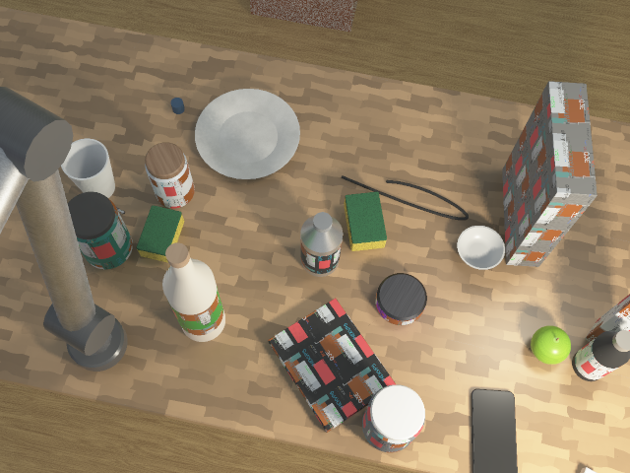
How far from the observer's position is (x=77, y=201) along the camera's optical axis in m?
1.196

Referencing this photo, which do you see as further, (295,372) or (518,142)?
(518,142)

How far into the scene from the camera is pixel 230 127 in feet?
4.647

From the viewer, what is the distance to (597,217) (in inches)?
53.60

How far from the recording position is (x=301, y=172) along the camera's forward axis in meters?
1.385

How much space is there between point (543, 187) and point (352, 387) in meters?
0.434

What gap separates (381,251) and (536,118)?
0.347 meters

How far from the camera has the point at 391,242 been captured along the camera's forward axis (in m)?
1.333

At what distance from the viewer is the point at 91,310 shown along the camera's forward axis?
108.2 cm

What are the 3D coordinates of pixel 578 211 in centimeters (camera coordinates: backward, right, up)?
(-111.1, 39.2, 3.7)

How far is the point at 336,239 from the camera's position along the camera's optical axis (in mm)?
1201

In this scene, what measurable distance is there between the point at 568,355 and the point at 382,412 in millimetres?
348

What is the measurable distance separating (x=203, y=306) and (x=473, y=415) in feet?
1.549

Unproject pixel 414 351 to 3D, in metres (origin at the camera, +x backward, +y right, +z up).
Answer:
(-1.255, 0.168, -0.193)

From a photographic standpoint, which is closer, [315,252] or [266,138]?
[315,252]

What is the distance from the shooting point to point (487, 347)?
126.0 cm

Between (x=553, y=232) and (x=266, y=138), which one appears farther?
(x=266, y=138)
